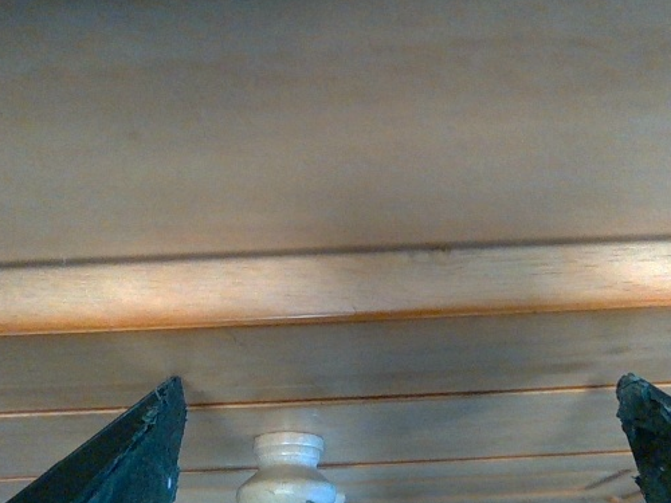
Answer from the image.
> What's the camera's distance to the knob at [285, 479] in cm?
11.3
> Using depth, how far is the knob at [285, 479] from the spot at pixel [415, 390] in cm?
3.6
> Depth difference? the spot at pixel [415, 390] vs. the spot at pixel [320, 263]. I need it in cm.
2.6
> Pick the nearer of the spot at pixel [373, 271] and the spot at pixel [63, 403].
spot at pixel [373, 271]
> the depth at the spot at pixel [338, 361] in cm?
8.8
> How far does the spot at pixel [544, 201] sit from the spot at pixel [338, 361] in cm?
4.1
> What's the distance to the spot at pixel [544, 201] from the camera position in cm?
7.0
